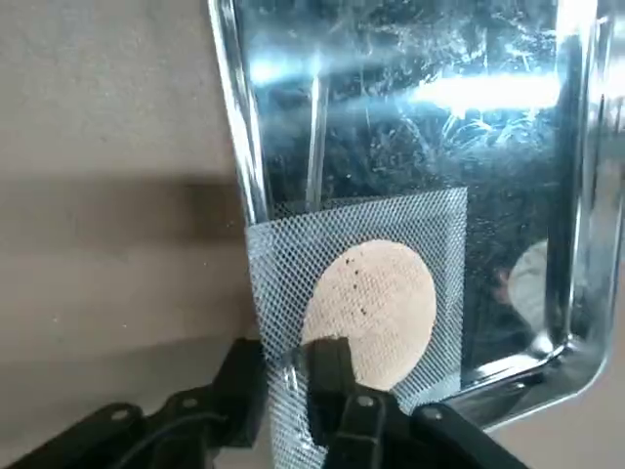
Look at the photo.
(1) If I'm looking through this camera, how far away is the surface at [158, 97]?
Solution: That's 14.7 centimeters.
(2) Compare the depth of the surface at [505, 375] and the surface at [406, 121]; which is closer to the camera?
Solution: The surface at [406, 121] is the nearer one.
(3) Between the surface at [520, 347] and the surface at [242, 249], which is nearer the lens?
Solution: The nearer one is the surface at [242, 249].
(4) i need the depth for the surface at [256, 219]
Solution: About 16.4 centimeters.
(5) Tell me the distance from the camera to the surface at [24, 17].
Solution: 13.0 centimeters, roughly.
